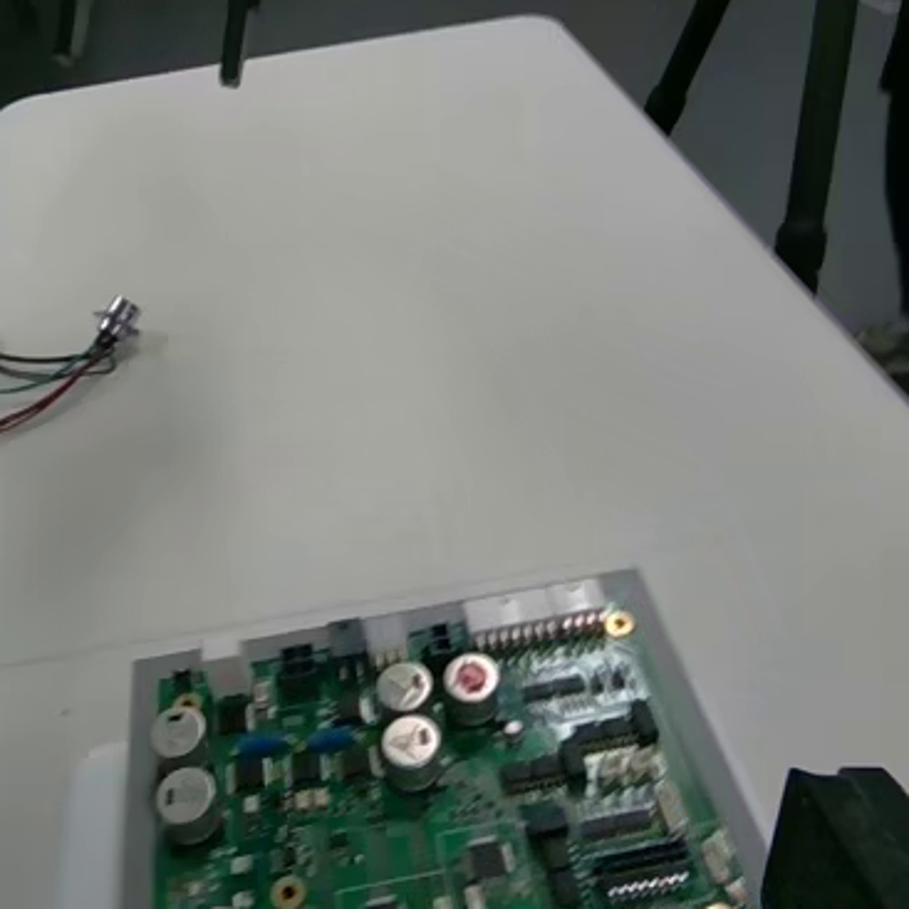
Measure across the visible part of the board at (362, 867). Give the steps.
Actual span ≈ 17.4 cm
Edges: (152, 881), (730, 844)
Apparent span = √((730 − 152)² + (881 − 844)²) = 579 px
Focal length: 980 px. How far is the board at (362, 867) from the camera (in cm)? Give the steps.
Depth = focal length × actual span / apparent span = 980 × 17.4 / 579 = 29.5 cm
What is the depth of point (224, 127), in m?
1.12
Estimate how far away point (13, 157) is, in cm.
112.2
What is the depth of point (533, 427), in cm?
65.0
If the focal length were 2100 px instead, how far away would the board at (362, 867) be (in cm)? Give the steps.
Depth = focal length × actual span / apparent span = 2100 × 17.4 / 579 = 63.1 cm
